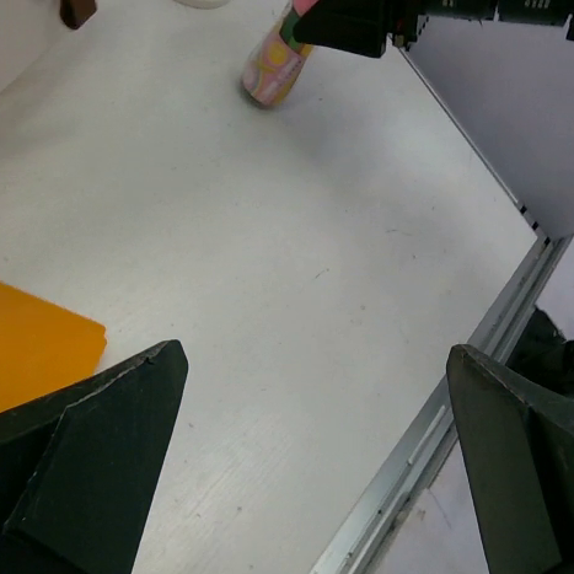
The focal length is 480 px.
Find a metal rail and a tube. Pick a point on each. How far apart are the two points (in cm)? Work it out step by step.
Metal rail: at (439, 430), depth: about 45.6 cm
Tube: at (272, 68), depth: about 42.3 cm
Offset across the image: about 36.2 cm
Depth offset = 45.6 - 42.3 = 3.3 cm
Distance = sqrt(offset across the image^2 + depth offset^2) = sqrt(36.2^2 + 3.3^2) = 36.4 cm
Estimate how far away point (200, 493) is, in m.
0.32
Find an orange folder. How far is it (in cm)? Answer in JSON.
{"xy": [7, 350], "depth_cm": 28.3}
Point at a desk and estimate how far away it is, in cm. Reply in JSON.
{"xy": [255, 245], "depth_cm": 40.9}
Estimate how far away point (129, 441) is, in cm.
11.4
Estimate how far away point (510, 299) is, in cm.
59.2
